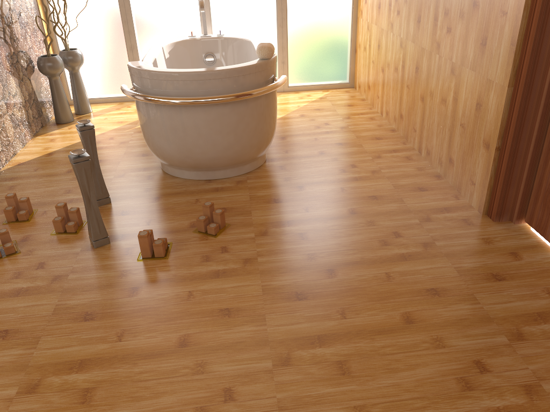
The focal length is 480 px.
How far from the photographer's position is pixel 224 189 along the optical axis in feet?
9.19

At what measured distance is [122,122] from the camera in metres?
3.98

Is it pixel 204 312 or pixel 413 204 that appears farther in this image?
pixel 413 204

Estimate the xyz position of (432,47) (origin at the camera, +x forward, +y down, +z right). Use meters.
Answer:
(2.85, -0.95, 0.94)

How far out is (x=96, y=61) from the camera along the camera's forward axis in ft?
14.3

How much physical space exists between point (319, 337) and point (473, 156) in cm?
136

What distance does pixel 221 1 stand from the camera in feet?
13.9

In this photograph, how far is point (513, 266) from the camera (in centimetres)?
205

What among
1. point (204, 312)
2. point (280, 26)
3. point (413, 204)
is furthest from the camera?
point (280, 26)

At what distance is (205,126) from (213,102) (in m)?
0.19

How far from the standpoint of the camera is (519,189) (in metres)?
2.29

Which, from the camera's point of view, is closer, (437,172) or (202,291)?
(202,291)

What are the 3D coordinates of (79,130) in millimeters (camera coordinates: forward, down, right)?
(2447, -388, -1006)

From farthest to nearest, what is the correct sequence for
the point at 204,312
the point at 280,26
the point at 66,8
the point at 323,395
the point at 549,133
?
the point at 280,26 > the point at 66,8 > the point at 549,133 > the point at 204,312 > the point at 323,395

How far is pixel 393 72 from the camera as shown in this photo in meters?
3.55

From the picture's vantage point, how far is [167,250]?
225 centimetres

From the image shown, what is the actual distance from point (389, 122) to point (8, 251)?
2.75m

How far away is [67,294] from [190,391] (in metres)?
0.78

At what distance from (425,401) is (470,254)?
886 mm

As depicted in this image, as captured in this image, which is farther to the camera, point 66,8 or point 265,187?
point 66,8

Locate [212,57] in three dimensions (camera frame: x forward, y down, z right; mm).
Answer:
(4043, -1265, -531)

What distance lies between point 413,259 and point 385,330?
1.60 feet

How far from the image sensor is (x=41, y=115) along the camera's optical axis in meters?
3.84
